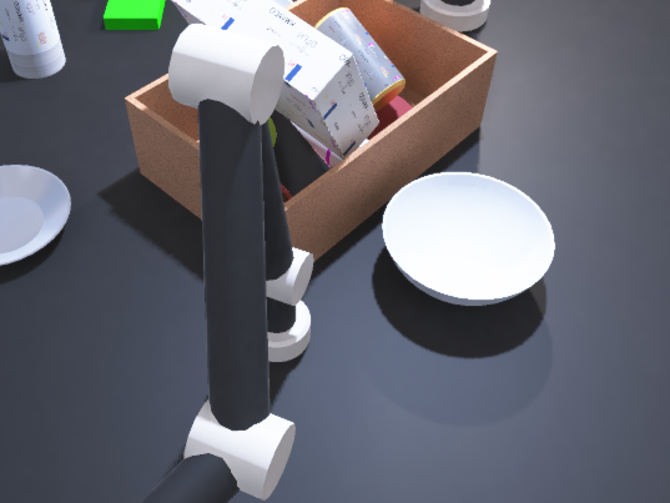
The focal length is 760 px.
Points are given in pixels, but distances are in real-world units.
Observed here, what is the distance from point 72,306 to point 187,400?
0.179 m

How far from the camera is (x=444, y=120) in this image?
3.109ft

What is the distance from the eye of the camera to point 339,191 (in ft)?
2.742

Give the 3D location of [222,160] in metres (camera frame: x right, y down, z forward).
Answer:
(-0.070, -0.057, 0.475)

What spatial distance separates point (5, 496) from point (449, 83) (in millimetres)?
648

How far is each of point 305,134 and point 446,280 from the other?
261mm

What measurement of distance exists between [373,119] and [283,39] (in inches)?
6.04

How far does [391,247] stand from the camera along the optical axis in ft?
2.756

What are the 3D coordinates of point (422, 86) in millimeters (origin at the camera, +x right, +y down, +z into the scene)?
(122, -231, 1071)

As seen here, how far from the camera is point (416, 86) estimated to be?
107.9 cm

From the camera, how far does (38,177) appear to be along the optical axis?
0.928 m

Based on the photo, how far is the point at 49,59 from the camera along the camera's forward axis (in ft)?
3.520

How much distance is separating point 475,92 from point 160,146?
0.402m

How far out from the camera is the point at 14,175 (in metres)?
0.930

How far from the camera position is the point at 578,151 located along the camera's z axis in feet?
3.348

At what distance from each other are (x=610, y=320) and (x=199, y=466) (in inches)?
20.85

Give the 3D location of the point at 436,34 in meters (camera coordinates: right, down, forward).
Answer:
(0.132, -0.284, 0.999)

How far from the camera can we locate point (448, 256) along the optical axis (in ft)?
2.915
